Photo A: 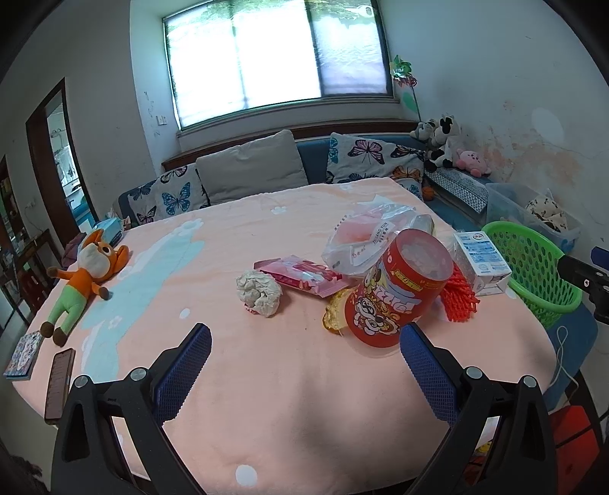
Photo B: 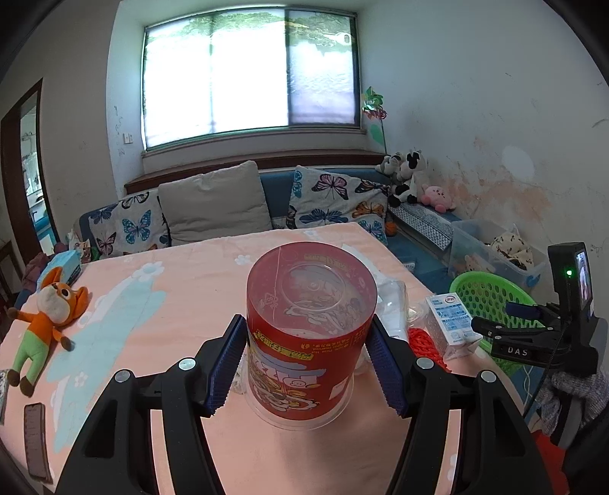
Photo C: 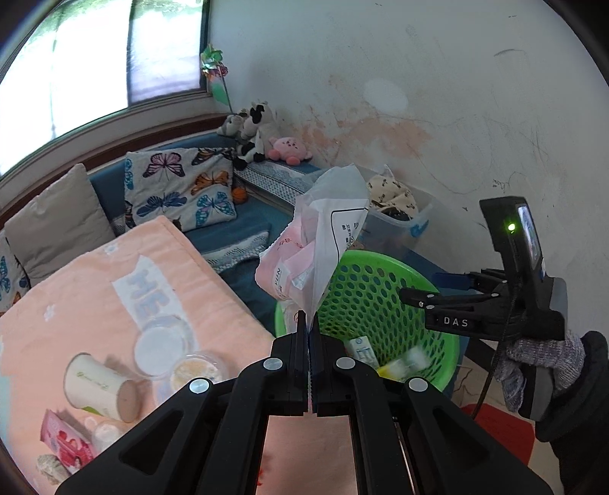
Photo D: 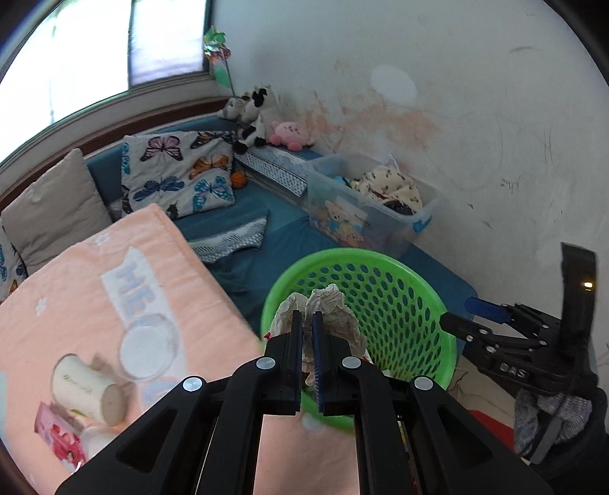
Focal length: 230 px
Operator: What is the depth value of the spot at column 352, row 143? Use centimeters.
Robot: about 90.6 centimetres
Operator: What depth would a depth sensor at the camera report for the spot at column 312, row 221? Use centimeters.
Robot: about 89.2 centimetres
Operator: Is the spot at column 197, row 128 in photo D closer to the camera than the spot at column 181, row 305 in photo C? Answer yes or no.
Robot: no
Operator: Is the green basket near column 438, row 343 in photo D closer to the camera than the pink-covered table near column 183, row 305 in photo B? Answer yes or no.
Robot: yes
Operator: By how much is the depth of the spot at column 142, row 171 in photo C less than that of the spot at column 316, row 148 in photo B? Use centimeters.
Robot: 107.6 centimetres
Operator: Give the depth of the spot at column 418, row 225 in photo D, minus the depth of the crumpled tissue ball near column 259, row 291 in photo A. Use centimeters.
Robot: 34.1 centimetres
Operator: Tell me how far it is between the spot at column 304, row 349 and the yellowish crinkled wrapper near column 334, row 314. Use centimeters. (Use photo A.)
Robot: about 5.3 centimetres
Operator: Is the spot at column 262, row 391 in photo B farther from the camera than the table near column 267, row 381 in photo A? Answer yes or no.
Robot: no
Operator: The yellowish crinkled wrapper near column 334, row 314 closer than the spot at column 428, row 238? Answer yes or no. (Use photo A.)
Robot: no
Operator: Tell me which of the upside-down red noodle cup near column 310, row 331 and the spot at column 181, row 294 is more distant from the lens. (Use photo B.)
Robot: the spot at column 181, row 294
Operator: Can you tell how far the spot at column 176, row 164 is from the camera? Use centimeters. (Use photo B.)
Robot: about 169.0 centimetres
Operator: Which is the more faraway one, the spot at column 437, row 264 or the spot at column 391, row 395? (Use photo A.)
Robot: the spot at column 391, row 395
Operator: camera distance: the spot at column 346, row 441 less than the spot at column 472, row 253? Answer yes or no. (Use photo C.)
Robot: yes
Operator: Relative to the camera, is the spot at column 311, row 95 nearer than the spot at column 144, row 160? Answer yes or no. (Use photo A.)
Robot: no
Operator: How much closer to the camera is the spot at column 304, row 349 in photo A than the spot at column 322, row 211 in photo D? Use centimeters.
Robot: 57.6 centimetres
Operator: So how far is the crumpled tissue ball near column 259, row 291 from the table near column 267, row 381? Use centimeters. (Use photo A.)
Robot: about 11.2 centimetres
